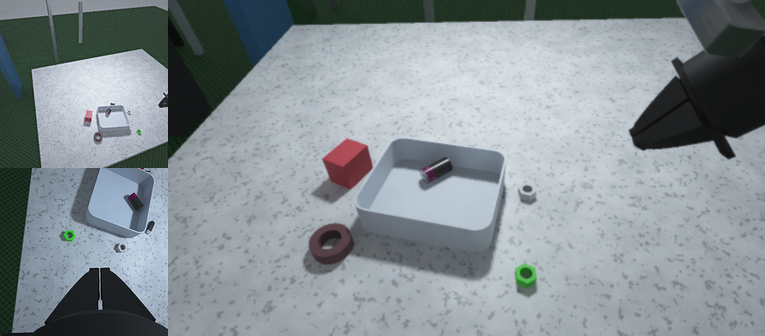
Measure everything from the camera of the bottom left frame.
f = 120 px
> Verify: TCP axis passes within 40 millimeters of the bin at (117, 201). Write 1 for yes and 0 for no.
0
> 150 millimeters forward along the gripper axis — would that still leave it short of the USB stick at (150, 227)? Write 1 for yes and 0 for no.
1
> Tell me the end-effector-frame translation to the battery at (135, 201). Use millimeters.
Right: 112 millimeters; up: 40 millimeters; forward: 296 millimeters
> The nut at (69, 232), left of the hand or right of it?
Left
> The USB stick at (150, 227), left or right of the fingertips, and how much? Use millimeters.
Right: 166 millimeters
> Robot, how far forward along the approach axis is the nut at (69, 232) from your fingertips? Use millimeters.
206 millimeters
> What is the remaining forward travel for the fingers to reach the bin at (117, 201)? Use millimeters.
308 millimeters
